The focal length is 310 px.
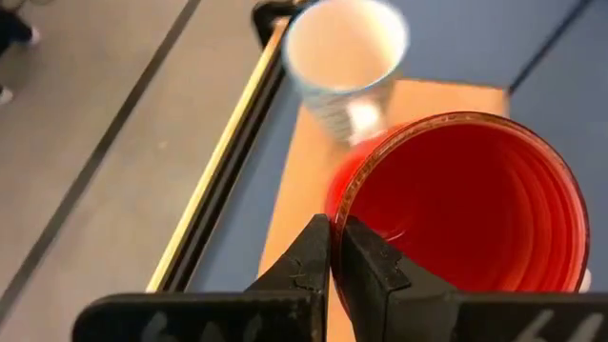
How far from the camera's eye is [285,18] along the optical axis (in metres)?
0.39

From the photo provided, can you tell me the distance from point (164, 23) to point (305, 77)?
1.66m

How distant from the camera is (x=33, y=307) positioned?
1192 millimetres

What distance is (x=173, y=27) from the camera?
151.8cm

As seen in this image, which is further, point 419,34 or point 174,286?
point 419,34

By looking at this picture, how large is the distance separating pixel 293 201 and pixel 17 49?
2.18 meters

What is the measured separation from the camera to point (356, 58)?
0.20m

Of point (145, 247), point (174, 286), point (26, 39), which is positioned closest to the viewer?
point (174, 286)

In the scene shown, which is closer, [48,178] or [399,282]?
[399,282]

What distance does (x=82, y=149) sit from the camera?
1.39 metres

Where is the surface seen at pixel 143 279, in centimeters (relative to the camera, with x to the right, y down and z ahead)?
(-60.0, 40.6, 114.4)

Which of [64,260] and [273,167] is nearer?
[273,167]

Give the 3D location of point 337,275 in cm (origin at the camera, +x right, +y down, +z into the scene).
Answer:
(1.0, 3.2, 9.4)

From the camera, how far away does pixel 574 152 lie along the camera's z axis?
30.1 centimetres

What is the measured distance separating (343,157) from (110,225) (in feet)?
4.18

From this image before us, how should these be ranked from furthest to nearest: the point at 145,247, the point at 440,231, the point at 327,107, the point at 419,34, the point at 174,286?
1. the point at 145,247
2. the point at 419,34
3. the point at 174,286
4. the point at 327,107
5. the point at 440,231

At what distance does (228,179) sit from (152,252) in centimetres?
101.3

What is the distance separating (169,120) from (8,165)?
2.685 feet

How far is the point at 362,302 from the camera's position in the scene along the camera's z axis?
7.4 cm

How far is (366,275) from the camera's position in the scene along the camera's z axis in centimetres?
7.0

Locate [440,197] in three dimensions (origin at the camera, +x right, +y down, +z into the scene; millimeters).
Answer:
(60, 12, 134)

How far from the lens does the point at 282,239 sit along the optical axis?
280 mm

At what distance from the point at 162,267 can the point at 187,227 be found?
4.9 cm
